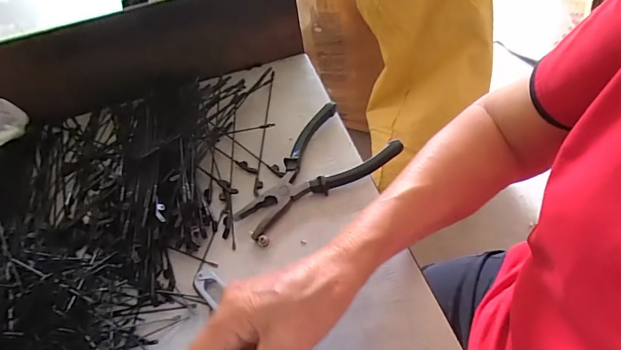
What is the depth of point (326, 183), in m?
0.384
